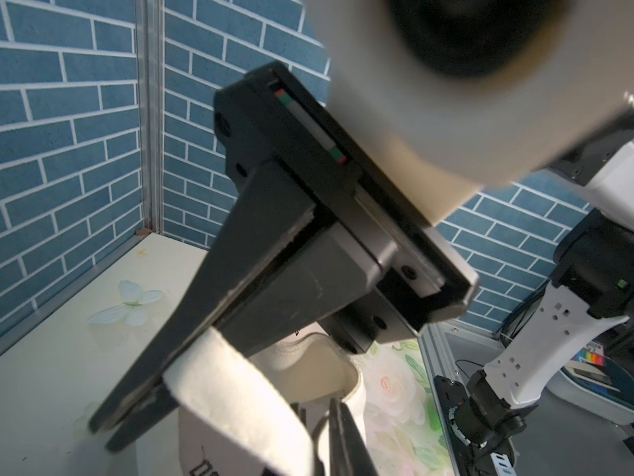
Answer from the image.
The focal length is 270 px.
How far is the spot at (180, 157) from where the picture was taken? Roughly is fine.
Depth: 63 centimetres.
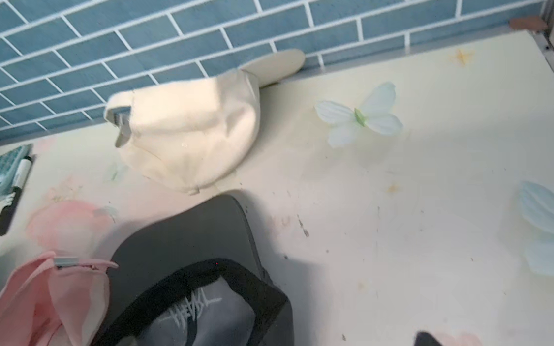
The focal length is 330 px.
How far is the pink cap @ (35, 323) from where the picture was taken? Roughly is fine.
Depth: 37 centimetres.
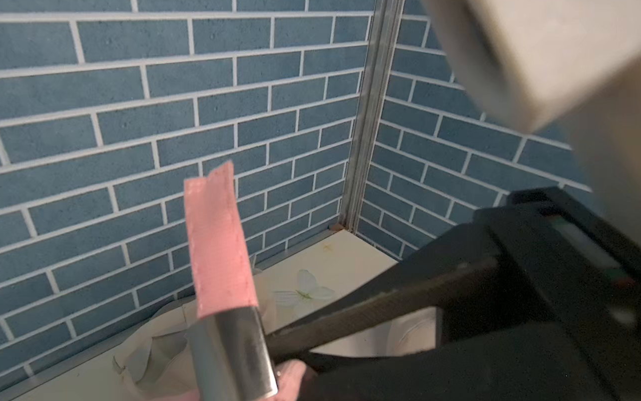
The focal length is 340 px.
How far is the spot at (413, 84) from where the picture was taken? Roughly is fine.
Depth: 64 centimetres.
